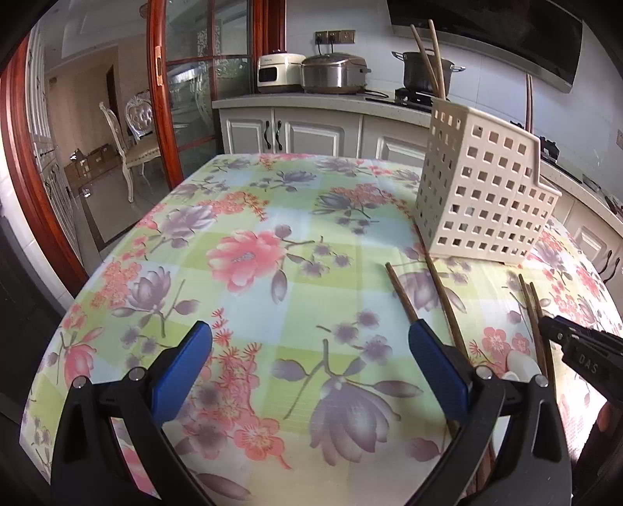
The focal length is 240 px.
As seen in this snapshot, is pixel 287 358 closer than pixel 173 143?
Yes

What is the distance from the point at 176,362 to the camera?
0.245ft

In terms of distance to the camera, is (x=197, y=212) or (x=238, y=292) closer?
(x=238, y=292)

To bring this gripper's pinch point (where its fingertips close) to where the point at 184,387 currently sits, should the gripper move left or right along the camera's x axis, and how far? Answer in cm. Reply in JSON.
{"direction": "left", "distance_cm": 5.1}

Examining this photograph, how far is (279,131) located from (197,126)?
61.2 cm

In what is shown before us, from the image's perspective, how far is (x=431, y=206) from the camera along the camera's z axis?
0.694 feet

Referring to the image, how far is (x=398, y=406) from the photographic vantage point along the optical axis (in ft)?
0.40

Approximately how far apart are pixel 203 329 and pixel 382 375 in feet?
0.37

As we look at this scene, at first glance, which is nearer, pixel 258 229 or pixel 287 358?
pixel 287 358

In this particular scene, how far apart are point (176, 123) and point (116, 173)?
300.8cm

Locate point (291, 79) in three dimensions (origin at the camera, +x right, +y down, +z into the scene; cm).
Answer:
(-9.4, -86.3, 93.8)

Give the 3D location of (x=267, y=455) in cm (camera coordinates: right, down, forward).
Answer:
(-2.4, 11.2, 9.9)

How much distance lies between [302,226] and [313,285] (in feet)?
0.28

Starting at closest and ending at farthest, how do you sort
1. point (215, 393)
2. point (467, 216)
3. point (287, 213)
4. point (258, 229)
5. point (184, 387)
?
point (184, 387), point (215, 393), point (467, 216), point (258, 229), point (287, 213)

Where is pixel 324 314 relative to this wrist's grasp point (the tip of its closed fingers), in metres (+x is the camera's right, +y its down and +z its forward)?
(0.010, 0.009, 0.044)

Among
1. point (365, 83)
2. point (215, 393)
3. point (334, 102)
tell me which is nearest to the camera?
point (215, 393)

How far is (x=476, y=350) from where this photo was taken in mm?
143

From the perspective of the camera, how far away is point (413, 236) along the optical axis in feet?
0.82

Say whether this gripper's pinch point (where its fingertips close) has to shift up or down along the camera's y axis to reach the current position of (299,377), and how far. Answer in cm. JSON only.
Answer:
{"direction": "down", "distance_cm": 4.2}

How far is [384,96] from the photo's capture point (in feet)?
3.01

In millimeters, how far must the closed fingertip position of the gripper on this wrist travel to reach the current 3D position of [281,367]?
43

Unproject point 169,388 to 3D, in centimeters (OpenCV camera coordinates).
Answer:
(-5.0, 4.7, 6.5)

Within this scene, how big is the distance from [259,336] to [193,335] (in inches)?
2.83

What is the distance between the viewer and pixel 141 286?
0.19 metres

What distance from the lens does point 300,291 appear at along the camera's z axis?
0.19 meters

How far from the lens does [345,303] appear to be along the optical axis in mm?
183

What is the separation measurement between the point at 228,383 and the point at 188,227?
197 mm
